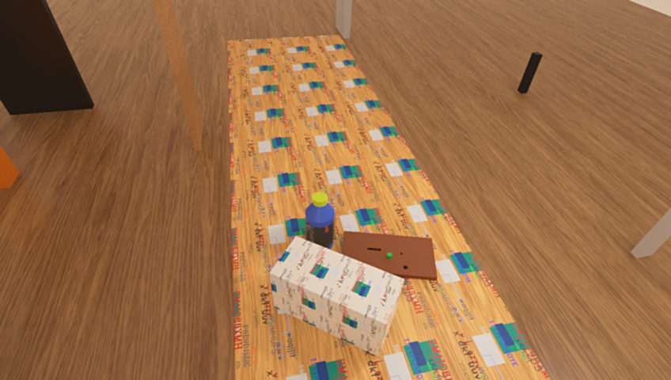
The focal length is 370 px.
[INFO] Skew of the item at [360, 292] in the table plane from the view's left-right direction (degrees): 25
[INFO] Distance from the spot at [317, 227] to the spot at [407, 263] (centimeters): 20.7
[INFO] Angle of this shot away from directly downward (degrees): 47
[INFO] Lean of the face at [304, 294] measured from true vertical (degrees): 0
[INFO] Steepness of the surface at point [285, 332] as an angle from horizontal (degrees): 0
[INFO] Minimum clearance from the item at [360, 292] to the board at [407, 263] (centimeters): 3.8
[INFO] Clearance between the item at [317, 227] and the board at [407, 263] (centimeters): 2.1
